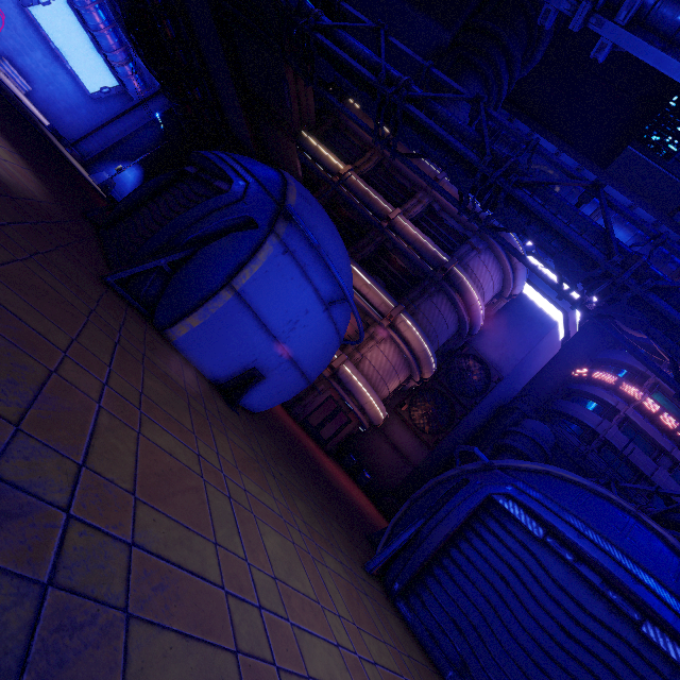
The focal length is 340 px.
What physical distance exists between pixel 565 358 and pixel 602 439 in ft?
31.0

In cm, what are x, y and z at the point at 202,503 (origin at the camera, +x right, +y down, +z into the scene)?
(-133, 158, 329)

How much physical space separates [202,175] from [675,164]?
96.4 metres

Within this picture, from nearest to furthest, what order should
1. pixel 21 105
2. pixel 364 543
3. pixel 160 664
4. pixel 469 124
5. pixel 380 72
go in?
pixel 160 664 < pixel 364 543 < pixel 380 72 < pixel 469 124 < pixel 21 105

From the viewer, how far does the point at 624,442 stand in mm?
29375

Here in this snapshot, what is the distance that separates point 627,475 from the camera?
96.1 ft

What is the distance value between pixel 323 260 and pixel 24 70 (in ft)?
124

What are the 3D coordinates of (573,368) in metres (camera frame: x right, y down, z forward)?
(24.59, 2.97, 35.84)

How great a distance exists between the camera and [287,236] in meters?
7.63

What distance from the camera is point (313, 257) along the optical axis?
8078 millimetres

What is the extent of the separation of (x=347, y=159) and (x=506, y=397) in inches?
934

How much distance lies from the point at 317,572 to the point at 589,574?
17.0ft

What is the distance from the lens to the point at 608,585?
5.97m

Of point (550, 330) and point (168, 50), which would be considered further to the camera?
point (550, 330)

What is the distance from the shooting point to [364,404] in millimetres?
20188

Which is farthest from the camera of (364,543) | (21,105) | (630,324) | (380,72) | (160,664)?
(21,105)

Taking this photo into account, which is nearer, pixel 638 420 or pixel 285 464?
pixel 285 464

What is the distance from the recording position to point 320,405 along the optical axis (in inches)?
811

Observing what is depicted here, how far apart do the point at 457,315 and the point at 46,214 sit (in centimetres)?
2110

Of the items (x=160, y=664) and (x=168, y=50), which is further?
(x=168, y=50)

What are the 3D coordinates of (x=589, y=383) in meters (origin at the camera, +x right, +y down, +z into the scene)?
(24.27, 4.19, 33.12)

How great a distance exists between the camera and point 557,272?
12.9 metres

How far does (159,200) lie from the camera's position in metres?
9.46
